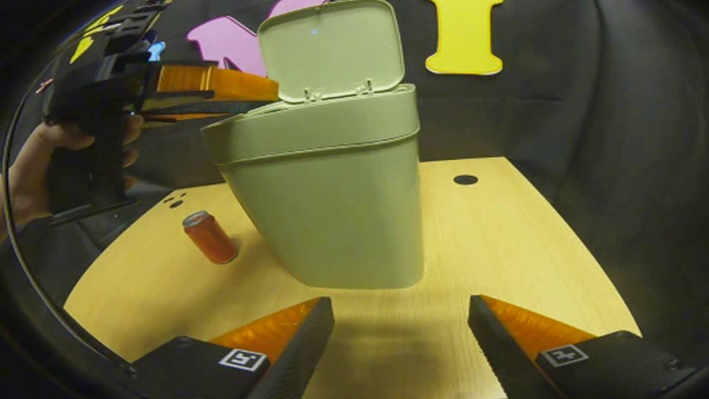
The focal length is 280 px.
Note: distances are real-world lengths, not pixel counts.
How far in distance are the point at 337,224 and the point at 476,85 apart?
0.502m

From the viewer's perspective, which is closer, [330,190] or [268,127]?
[268,127]

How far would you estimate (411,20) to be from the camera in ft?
1.414

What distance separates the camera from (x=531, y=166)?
2.231ft

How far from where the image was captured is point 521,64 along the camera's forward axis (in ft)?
1.523

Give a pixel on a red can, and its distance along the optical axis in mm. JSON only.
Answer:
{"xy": [209, 236], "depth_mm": 433}

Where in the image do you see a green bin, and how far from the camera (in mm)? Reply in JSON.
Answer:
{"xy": [332, 206], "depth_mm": 269}

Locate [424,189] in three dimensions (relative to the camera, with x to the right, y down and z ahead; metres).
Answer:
(0.160, -0.027, 0.603)

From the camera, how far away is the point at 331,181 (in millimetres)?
248

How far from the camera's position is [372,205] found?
0.860 feet

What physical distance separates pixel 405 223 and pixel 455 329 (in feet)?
0.529

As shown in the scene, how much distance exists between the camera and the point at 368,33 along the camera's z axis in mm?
317

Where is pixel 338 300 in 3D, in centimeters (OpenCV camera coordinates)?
(-2.6, 15.9, 35.5)

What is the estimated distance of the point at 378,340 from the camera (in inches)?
11.20

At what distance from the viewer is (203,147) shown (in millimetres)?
738

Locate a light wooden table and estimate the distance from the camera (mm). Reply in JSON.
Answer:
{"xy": [499, 248], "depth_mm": 381}

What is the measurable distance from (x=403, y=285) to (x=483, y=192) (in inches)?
12.92

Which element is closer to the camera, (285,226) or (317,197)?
(317,197)

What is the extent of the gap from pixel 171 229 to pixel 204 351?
75.7 centimetres

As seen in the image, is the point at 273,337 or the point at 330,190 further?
the point at 330,190
